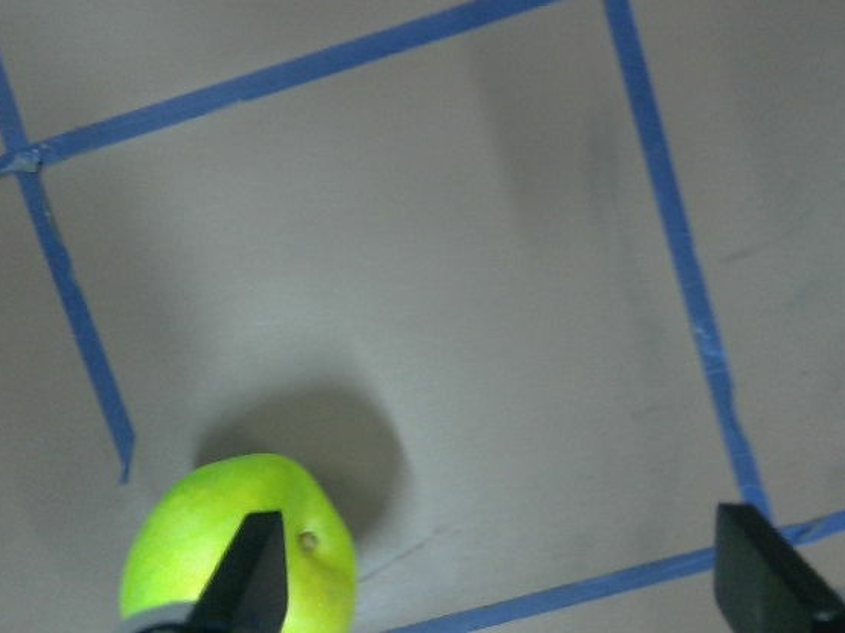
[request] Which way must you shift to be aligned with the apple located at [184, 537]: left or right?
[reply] It's left for the apple located at [184, 537].
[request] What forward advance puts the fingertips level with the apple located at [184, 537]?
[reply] The apple located at [184, 537] is 3.4 inches ahead.
